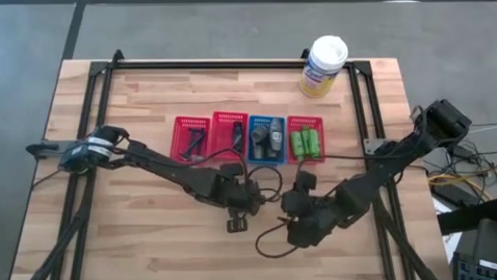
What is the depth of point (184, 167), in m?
0.75
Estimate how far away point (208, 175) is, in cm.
76.4
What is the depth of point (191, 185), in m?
0.74
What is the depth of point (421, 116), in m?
0.68
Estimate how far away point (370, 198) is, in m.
0.69
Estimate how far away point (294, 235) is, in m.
0.81
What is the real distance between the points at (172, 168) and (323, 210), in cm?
35.0
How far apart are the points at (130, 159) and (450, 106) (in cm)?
66.6
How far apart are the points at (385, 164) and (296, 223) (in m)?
0.28
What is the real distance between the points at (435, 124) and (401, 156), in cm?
10.5
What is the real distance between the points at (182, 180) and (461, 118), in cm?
59.0
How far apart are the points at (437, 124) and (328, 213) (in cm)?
29.3
